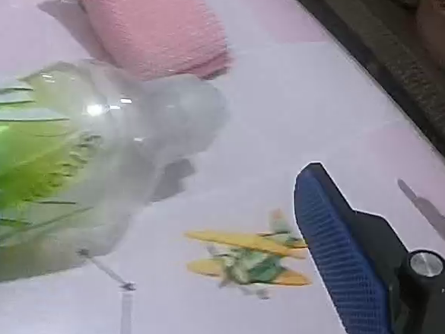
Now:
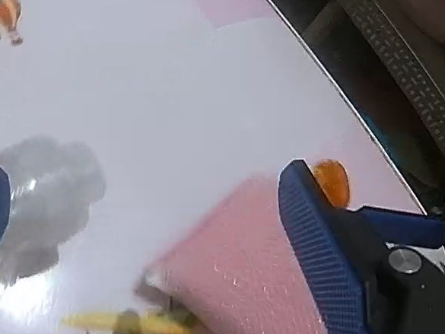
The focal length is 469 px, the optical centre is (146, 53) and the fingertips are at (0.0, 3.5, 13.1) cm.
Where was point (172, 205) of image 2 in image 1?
[267, 159]
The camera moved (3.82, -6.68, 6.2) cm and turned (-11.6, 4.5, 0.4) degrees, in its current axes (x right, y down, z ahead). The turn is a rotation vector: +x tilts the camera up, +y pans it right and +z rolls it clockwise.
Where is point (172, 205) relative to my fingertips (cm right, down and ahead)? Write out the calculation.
Same point in image 1: (267, 159)
Lens distortion: small
With the camera's turn undone = (267, 159) rotated by (11.6, -4.5, -0.4) degrees = (226, 61)
Parallax in y = 61 - 205 = -144 px
Pixels from centre = 61 - 53 = 8 px
Depth = (focal length × move down - pixels from centre × move ahead) / parallax = (469 × (-6.68) - 8 × 6.2) / (-144) = (-3132.92 - 49.6) / (-144) = -3182.52 / (-144) = 22.1 cm
Right of the camera ≈ 1.3 cm
Down from the camera ≈ 7.4 cm
Offset = (right, down, depth) - fingertips = (1.3, 7.4, 22.1) - (0.0, 3.5, 13.1) = (1.3, 3.9, 9.0) cm
Between the fingers? no
